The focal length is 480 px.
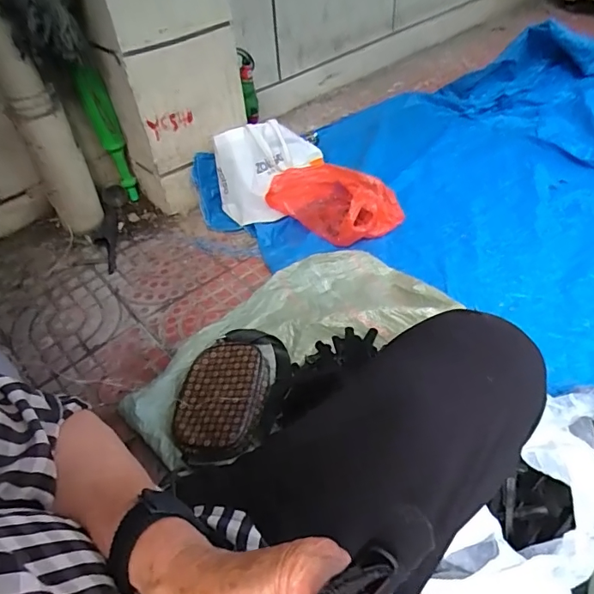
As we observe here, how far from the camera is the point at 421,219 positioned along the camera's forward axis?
1.271m

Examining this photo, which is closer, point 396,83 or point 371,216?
point 371,216

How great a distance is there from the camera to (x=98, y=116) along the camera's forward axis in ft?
3.811

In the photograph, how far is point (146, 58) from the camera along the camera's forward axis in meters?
1.060

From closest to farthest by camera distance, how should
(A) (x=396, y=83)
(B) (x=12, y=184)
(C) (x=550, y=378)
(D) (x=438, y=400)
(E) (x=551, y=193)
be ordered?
(D) (x=438, y=400) < (C) (x=550, y=378) < (B) (x=12, y=184) < (E) (x=551, y=193) < (A) (x=396, y=83)

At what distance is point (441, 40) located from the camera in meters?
1.941

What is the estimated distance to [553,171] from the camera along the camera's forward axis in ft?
4.563

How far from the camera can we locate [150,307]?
109.8 cm

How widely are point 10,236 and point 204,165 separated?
54.4cm

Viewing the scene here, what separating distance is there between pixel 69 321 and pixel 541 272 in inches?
42.85

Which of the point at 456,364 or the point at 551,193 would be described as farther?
the point at 551,193

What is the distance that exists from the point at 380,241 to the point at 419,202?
0.649 ft

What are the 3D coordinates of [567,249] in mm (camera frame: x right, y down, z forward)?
(665, -117, 1183)

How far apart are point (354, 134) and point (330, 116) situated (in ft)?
0.510

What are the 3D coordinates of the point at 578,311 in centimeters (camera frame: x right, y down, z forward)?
(61.6, 3.1, 105.3)

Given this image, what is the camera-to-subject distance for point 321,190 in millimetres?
1266

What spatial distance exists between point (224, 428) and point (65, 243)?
737 mm

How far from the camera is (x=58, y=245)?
4.072 ft

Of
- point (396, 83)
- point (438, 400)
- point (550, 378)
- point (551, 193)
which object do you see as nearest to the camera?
point (438, 400)

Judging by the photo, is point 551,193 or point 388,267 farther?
point 551,193

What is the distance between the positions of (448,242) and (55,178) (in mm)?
979

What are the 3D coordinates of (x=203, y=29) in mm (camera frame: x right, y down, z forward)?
(-212, -609, 1098)

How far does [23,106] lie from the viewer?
1040mm
